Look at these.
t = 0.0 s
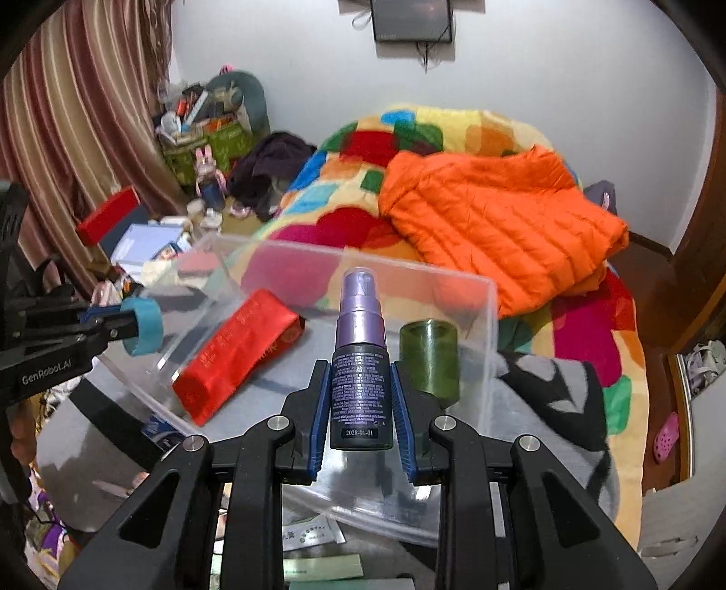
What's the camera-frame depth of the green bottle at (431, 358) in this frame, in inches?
6.9 inches
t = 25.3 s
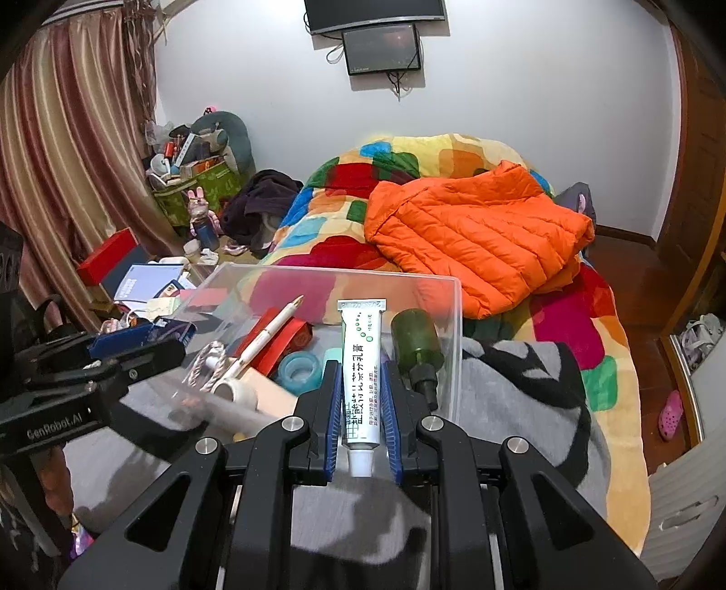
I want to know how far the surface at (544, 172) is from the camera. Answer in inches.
52.1 inches
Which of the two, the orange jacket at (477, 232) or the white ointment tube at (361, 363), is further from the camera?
the orange jacket
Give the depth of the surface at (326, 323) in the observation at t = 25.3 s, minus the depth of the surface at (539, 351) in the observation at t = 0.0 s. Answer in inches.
-2.1 inches
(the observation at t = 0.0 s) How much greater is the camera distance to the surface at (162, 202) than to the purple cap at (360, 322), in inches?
51.2 inches
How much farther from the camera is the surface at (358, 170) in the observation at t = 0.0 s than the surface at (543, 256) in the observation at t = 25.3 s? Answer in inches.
10.3 inches
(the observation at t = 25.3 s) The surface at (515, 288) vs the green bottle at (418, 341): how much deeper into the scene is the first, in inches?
6.2 inches
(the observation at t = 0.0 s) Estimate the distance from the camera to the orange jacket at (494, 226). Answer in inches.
15.2 inches
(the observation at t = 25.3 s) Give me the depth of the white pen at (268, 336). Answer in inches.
10.2 inches
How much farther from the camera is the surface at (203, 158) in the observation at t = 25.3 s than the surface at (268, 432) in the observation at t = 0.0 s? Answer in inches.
54.7 inches
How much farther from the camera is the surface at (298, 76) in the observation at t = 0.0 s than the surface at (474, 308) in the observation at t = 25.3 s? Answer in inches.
33.7 inches
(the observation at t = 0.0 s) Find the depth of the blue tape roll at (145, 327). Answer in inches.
5.6 inches
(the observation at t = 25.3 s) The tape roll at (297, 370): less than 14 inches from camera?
yep
